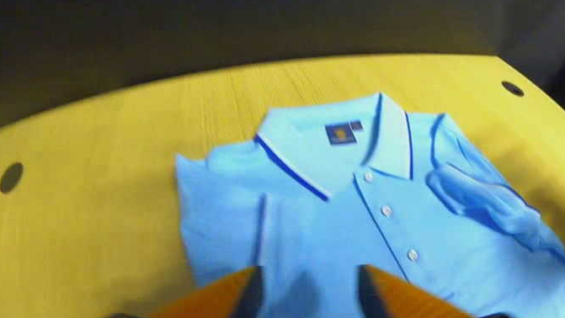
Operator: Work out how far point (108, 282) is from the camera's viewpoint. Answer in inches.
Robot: 6.5 in.
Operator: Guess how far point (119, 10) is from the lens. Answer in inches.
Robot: 8.0 in.
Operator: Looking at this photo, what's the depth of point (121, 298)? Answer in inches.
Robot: 6.2 in.
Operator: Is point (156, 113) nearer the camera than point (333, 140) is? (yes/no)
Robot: No.
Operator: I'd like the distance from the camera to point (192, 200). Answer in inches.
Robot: 8.5 in.
